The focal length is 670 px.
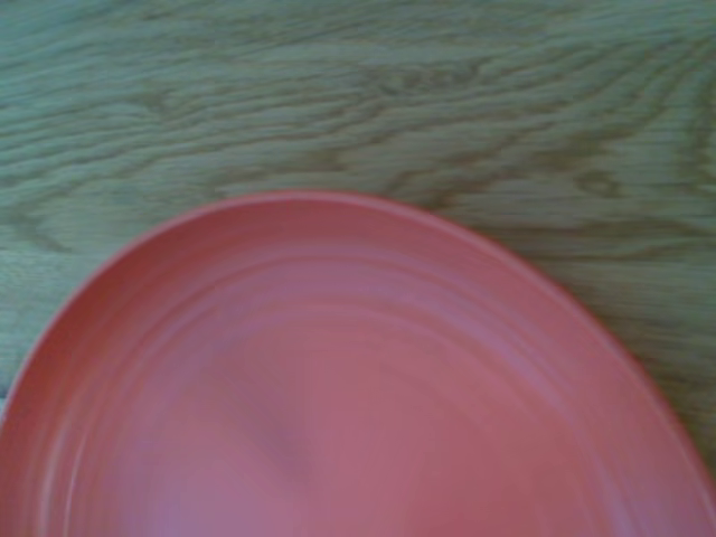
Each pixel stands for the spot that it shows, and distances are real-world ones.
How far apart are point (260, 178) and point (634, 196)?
4.01 inches

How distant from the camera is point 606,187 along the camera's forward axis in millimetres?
160

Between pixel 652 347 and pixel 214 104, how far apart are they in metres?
0.14

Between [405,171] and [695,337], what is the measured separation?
3.17 inches

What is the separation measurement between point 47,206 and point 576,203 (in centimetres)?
17.0

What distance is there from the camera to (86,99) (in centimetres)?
22.3

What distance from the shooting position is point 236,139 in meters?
0.20

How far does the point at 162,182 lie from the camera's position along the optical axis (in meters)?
0.21

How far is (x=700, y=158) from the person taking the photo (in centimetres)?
15.3

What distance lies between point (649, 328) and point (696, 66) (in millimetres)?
61

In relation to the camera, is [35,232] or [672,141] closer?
[672,141]

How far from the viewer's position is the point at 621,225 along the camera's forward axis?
15.9cm

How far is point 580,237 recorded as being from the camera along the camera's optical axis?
162 mm

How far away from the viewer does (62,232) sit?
223 mm

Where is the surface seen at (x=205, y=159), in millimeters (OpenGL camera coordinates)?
(-49, 34, -204)

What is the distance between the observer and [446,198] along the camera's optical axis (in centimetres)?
17.5

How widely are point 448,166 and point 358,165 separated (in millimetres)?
25

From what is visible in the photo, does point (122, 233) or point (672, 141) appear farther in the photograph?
point (122, 233)

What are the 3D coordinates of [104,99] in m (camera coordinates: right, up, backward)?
(-0.085, 0.056, -0.220)

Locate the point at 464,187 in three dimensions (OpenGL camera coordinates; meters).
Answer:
(0.025, 0.022, -0.173)
